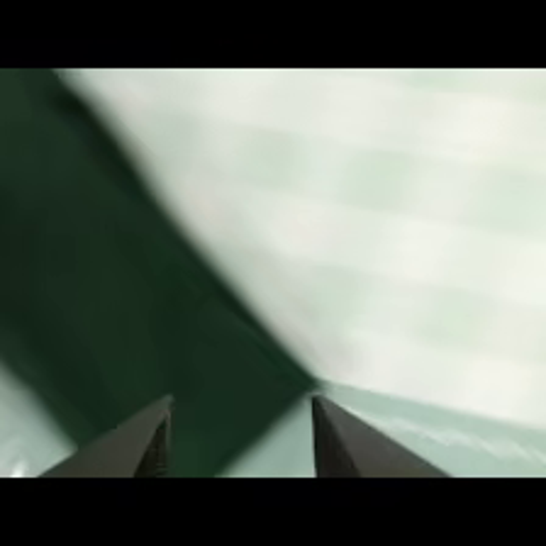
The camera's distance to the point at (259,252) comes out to 38.7 centimeters.
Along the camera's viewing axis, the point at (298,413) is 39.3 centimeters out.
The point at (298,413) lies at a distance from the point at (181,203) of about 17.0 centimeters.
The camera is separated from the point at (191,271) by 39.4 centimeters.
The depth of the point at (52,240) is 39.9 centimeters.
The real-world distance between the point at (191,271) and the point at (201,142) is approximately 9.0 centimeters.
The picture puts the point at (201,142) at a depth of 38.7 centimeters.
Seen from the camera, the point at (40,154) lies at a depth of 40.1 centimeters.
